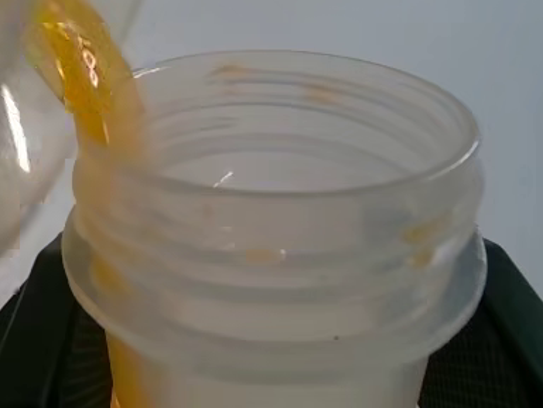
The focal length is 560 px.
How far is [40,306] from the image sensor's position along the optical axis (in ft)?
0.215

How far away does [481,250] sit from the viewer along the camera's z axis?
0.081 meters

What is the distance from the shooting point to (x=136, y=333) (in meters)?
0.065

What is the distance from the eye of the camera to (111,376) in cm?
7.2

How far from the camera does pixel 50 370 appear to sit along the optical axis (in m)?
0.059

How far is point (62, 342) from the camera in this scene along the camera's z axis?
6.1cm

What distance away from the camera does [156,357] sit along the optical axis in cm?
6.5

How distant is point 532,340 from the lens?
2.75 inches

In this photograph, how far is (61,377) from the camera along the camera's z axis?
5.9 centimetres
